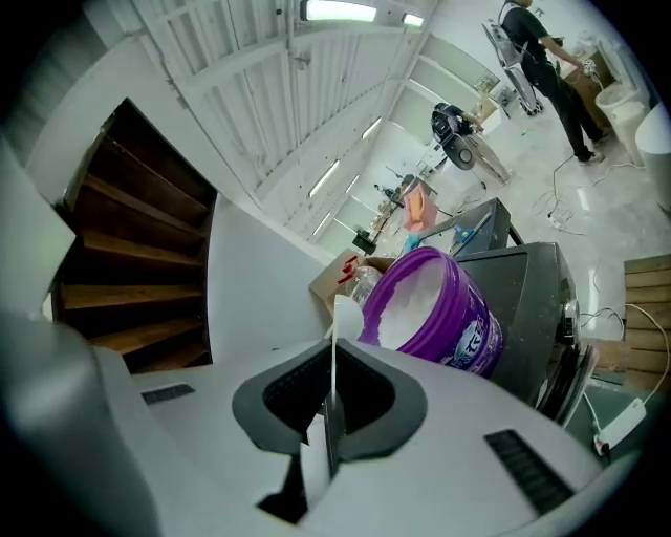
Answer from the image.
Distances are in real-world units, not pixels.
Input: how far away is the point at x=417, y=216 from the point at x=226, y=334
Output: 3.18 m.
Input: Which lies at a shorter distance from the camera: the point at x=417, y=216 or the point at x=204, y=185?
Output: The point at x=204, y=185.
Input: I'm trying to figure out if the point at x=213, y=231 or the point at x=228, y=154 is closer to the camera. Which?
Output: The point at x=228, y=154.
